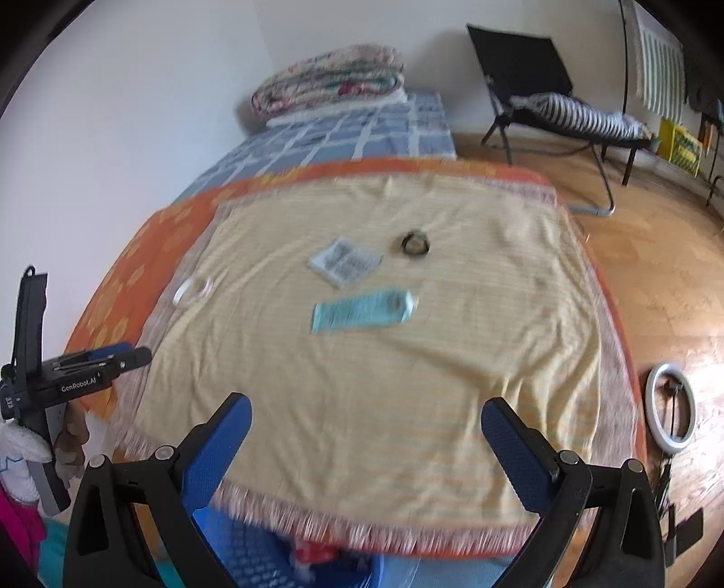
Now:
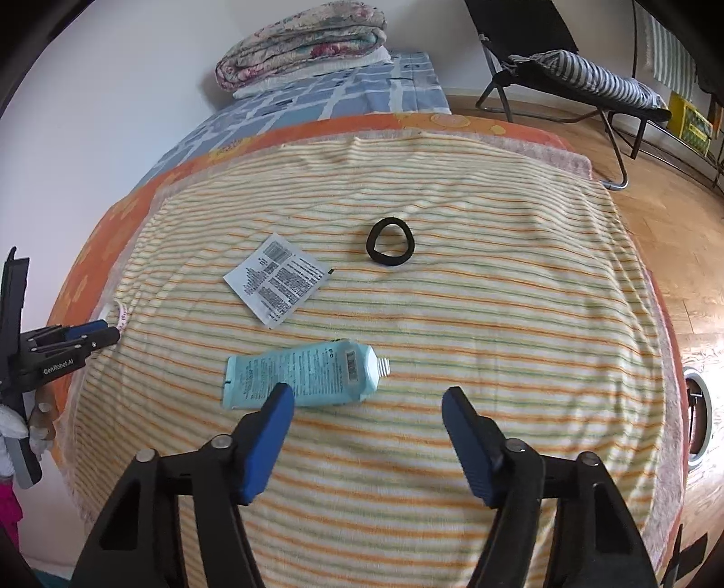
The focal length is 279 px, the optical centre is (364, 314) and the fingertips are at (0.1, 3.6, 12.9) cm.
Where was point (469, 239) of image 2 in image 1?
[463, 243]
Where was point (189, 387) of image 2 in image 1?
[284, 324]
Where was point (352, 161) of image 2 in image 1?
[388, 195]
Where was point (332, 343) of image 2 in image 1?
[385, 292]
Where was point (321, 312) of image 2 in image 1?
[376, 279]
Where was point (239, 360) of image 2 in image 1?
[324, 305]
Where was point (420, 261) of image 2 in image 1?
[433, 254]
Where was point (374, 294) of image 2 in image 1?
[407, 270]
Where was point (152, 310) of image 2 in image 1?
[243, 281]
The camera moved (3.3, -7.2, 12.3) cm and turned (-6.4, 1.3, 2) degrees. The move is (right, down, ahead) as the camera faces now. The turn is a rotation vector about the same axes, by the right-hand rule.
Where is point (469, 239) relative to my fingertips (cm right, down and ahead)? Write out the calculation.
In image 1: (463, 243)
Lens distortion: too large to triangulate
Depth by eye ≈ 19.1 cm
Right of the camera ≈ 7.8 cm
Down from the camera ≈ -5.5 cm
From the fingertips = (right, down, depth) - fingertips = (7.8, -5.5, 19.1) - (0.1, 3.6, 12.9) = (7.7, -9.1, 6.2) cm
Is that point where the fingertips would close? no
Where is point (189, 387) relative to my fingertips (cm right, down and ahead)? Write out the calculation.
In image 1: (284, 324)
Lens distortion: too large to triangulate
Depth by eye ≈ 17.0 cm
Right of the camera ≈ -12.7 cm
Down from the camera ≈ 5.3 cm
From the fingertips = (right, down, depth) - fingertips = (-12.7, 5.3, 17.0) - (0.1, 3.6, 12.9) = (-12.8, 1.7, 4.1) cm
Is that point where the fingertips would close? no
